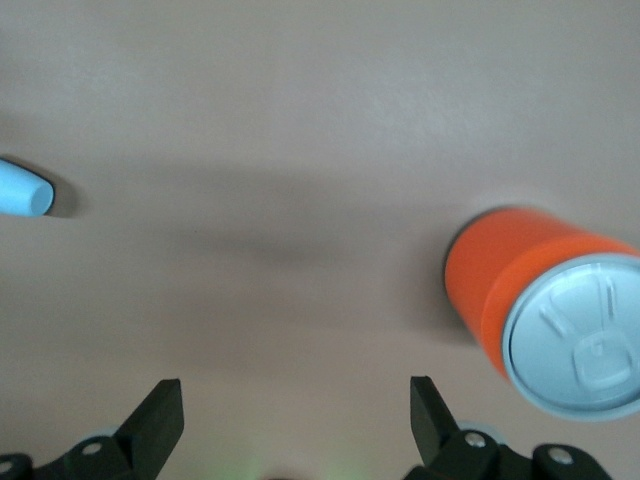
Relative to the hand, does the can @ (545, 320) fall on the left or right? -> right
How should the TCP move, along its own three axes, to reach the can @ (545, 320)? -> right 21.3 cm / down 3.2 cm / forward 17.7 cm
